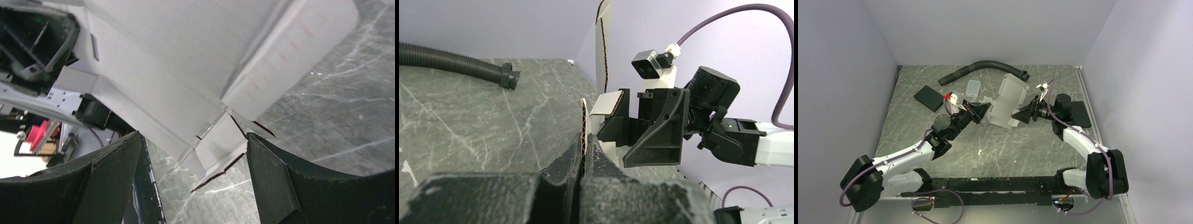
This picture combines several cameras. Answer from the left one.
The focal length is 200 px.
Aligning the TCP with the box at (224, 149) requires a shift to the right.
